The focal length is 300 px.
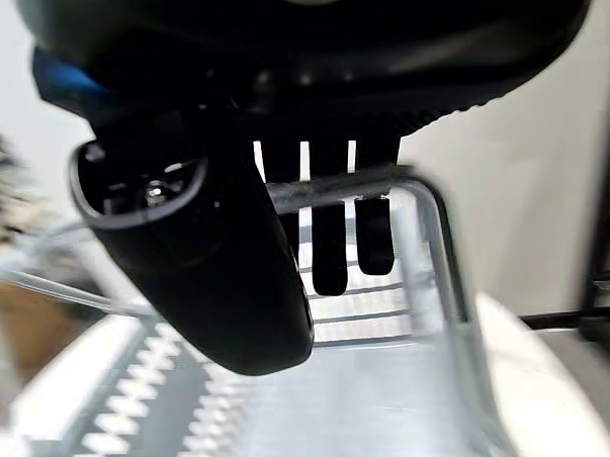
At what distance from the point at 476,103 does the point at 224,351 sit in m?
0.087

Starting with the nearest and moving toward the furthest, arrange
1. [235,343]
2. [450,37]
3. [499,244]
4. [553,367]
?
[450,37], [235,343], [553,367], [499,244]

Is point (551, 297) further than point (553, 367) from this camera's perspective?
Yes

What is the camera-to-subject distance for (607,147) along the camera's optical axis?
1.908 feet

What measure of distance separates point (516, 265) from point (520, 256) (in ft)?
0.081

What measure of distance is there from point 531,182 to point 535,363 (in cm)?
41.1

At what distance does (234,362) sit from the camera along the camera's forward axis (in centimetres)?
8.0

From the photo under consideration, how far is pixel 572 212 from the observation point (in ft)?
2.115

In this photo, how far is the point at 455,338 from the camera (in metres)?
0.174

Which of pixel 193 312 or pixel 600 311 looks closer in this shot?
pixel 193 312

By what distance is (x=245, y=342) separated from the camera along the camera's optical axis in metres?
0.075

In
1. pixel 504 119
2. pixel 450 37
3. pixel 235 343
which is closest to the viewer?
pixel 450 37

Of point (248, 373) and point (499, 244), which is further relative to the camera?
point (499, 244)

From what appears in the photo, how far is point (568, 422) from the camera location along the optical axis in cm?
30.1

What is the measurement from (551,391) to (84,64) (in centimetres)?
46.7

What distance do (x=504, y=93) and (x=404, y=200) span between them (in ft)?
0.160

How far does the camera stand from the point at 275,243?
2.61 inches

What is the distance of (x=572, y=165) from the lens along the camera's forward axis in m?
0.604

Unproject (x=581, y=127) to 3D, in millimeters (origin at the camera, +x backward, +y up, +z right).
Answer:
(-574, 190, 521)

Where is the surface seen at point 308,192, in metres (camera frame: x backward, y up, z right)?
(-0.097, 0.012, 0.001)

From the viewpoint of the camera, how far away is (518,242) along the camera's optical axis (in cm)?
68.4

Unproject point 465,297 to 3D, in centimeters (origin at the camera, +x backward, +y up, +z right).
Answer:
(-15.5, -3.5, 8.2)

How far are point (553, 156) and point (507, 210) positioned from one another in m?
0.130
